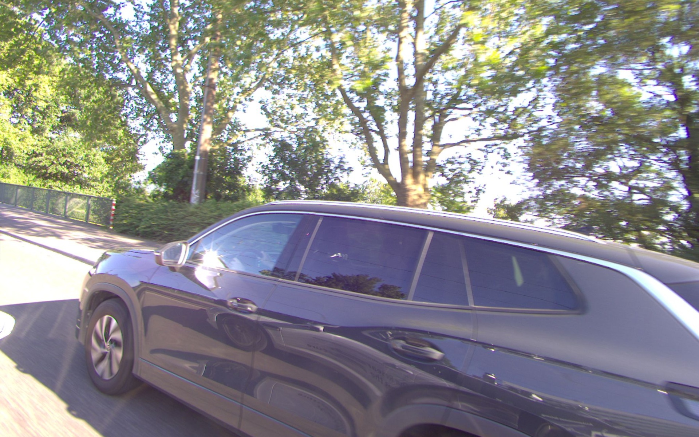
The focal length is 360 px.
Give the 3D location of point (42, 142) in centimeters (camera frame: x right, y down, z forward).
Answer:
(-3567, -956, 4146)

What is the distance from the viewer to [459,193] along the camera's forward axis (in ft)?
52.6

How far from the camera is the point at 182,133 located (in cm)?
1538

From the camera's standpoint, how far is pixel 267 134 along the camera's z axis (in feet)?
59.0

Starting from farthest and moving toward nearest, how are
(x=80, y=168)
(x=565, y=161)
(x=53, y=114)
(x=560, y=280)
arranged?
(x=80, y=168)
(x=53, y=114)
(x=565, y=161)
(x=560, y=280)

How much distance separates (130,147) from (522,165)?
21.8m

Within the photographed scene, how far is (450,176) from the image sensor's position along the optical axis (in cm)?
1354

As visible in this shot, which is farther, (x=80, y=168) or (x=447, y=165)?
(x=80, y=168)

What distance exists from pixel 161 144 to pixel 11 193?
8168 mm

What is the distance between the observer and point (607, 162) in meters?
8.21

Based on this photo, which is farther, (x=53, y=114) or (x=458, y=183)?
(x=53, y=114)

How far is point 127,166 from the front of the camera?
2159 cm

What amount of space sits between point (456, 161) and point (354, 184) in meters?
4.07

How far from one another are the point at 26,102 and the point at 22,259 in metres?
47.2

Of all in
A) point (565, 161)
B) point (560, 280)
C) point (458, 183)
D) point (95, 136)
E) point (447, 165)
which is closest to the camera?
point (560, 280)

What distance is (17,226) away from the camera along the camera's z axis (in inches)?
468

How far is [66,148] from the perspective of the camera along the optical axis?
39628mm

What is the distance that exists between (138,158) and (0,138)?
2256 cm

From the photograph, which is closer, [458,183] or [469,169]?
[458,183]

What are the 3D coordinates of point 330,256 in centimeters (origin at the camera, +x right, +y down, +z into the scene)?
(-21, 28, 366)

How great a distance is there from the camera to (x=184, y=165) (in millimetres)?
13866

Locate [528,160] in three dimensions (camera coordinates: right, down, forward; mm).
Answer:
(4402, -1622, 8899)

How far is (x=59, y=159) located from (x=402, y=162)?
50.4m
